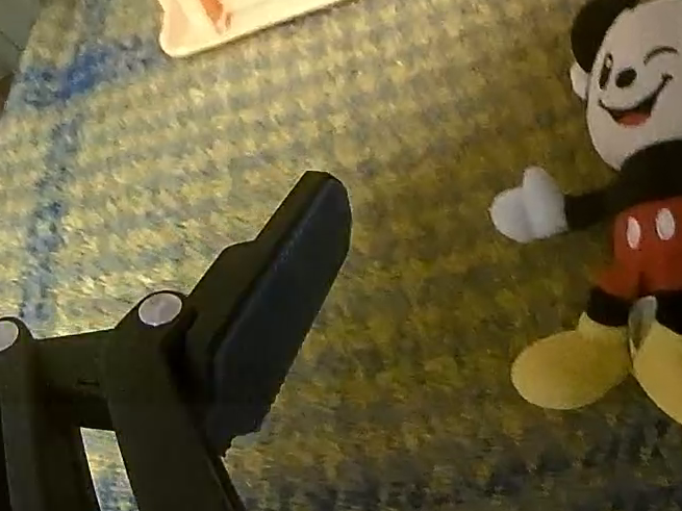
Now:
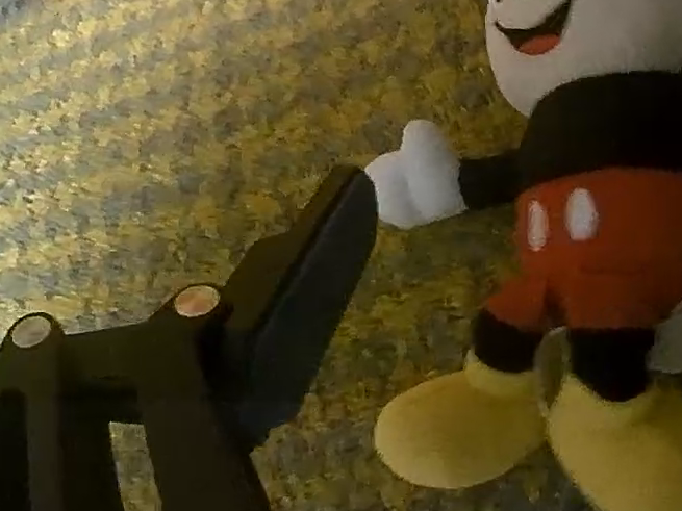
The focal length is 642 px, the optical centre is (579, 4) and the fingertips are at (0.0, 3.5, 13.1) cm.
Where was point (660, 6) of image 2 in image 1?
out of view
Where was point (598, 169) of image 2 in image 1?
[675, 196]
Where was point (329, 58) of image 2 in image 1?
[450, 124]
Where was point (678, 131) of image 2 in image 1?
out of view
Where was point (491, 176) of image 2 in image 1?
[582, 207]
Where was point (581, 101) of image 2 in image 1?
[663, 155]
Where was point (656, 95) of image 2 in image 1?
out of view
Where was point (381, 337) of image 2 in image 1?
[502, 316]
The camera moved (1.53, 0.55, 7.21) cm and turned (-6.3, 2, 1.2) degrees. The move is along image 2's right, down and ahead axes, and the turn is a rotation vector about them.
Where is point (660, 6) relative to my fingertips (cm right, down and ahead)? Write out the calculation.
Same point in image 1: out of view, so can't triangulate
Estimated depth ≈ 12.1 cm
Right of the camera = (x − centre x) × depth / focal length = (660 − 579) × 12.1 / 642 = 1.5 cm
Down from the camera = (y − centre y) × depth / focal length = (6 − 4) × 12.1 / 642 = 0.0 cm
From the fingertips = (right, down, depth) − fingertips = (1.5, 0.0, 12.1) − (0.0, 3.5, 13.1) = (1.5, -3.5, -1.0) cm
Between the fingers? no
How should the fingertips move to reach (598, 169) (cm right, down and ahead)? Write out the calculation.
Same point in image 1: (675, 196)
Lens distortion: too large to triangulate
Estimated depth ≈ 10.9 cm
Right of the camera = (x − centre x) × depth / focal length = (598 − 579) × 10.9 / 642 = 0.3 cm
Down from the camera = (y − centre y) × depth / focal length = (169 − 4) × 10.9 / 642 = 2.8 cm
From the fingertips = (right, down, depth) − fingertips = (0.3, 2.8, 10.9) − (0.0, 3.5, 13.1) = (0.3, -0.7, -2.2) cm
Between the fingers? maybe
